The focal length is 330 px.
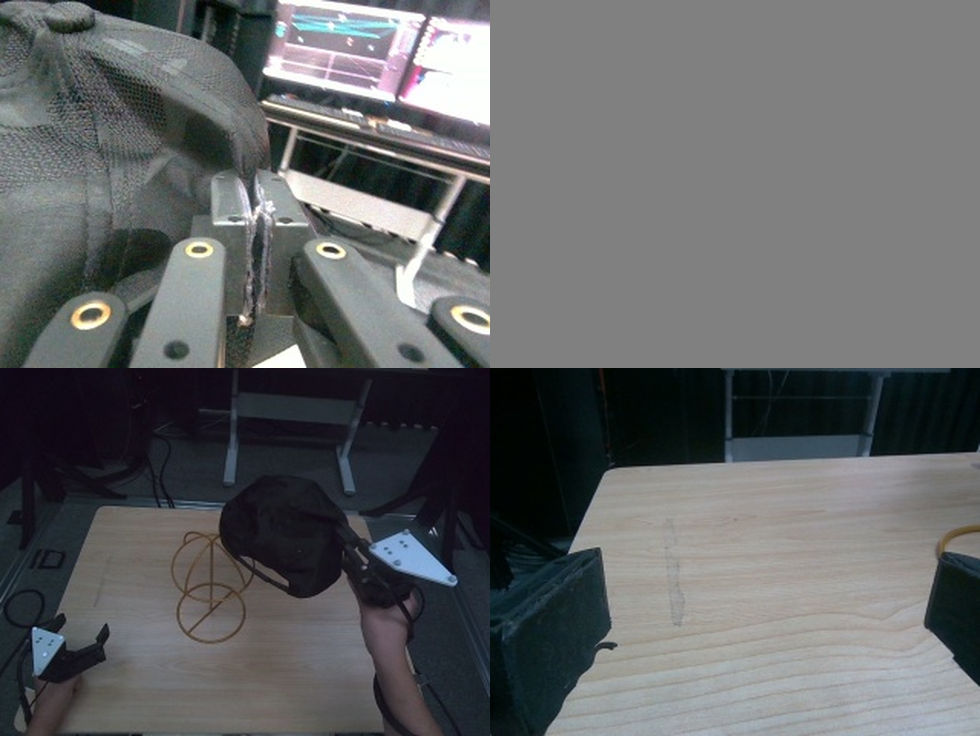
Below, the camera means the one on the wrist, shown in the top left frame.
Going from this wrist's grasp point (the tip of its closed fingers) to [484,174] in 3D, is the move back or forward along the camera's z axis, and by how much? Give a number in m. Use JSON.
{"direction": "forward", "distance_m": 0.966}

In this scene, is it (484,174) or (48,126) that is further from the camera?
(484,174)

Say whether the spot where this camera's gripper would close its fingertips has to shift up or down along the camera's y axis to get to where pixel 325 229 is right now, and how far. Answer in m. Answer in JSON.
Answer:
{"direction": "down", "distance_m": 0.276}

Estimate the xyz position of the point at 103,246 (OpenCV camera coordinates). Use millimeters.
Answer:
(-38, 17, 86)

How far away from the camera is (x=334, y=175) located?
80.10 inches

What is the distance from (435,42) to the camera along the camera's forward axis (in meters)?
1.42

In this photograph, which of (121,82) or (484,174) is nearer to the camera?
(121,82)

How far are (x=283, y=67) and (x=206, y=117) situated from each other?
1621mm

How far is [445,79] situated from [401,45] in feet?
0.73

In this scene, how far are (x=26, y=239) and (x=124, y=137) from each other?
0.122ft

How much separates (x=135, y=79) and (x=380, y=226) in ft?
6.05

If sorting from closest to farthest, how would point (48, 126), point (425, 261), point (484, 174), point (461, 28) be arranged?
point (48, 126) < point (484, 174) < point (461, 28) < point (425, 261)

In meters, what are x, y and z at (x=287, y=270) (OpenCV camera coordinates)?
(0.010, 0.021, 0.082)

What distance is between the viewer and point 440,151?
110.8 centimetres

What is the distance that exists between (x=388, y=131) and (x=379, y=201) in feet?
1.83

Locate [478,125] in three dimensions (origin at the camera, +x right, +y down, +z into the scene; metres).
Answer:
(0.973, -0.248, 1.491)

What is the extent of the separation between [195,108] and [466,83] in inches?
65.52

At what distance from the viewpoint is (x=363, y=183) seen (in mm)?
2040

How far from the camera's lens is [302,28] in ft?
5.01

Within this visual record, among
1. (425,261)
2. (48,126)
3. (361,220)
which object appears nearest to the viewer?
(48,126)

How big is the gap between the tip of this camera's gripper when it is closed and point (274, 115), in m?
1.11

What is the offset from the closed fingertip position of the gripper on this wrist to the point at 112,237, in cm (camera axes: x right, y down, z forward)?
(-3.3, 0.8, -2.6)

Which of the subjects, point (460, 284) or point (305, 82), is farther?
point (460, 284)

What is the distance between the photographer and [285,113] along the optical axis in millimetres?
1172

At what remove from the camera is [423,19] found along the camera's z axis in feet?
4.58

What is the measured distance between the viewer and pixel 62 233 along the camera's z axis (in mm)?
80

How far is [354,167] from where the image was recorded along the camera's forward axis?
2.01 metres
